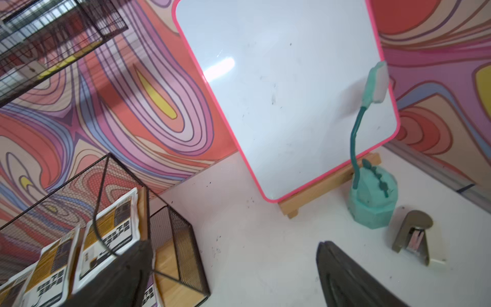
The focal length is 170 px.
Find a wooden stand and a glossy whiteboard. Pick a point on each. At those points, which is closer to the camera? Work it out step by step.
Wooden stand: at (341, 176), depth ~ 31.7 cm
Glossy whiteboard: at (285, 56), depth ~ 28.6 cm
Compare the depths: 28.6 < 31.7
Answer: glossy whiteboard
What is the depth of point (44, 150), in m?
0.457
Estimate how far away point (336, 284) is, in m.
0.079
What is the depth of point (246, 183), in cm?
46.2
